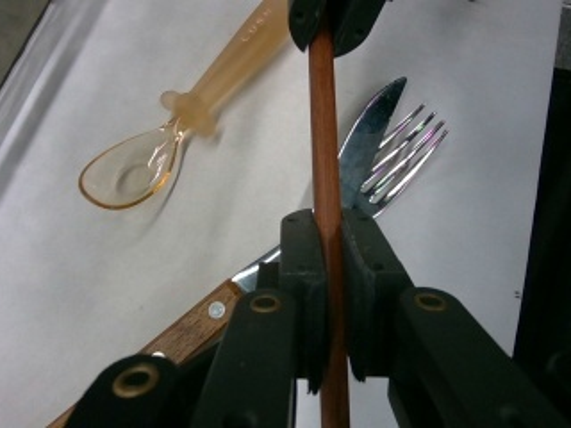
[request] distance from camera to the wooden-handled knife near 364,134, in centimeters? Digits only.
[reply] 16.1
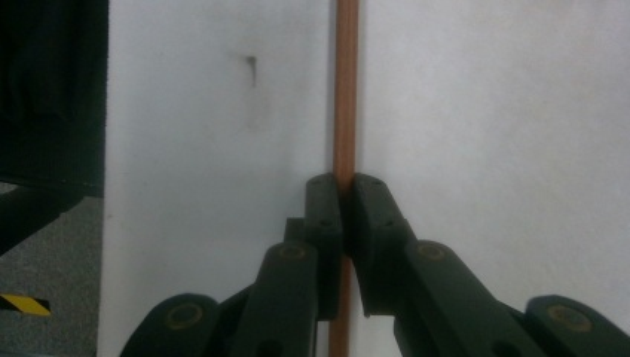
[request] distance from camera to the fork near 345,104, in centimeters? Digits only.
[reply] 10.1
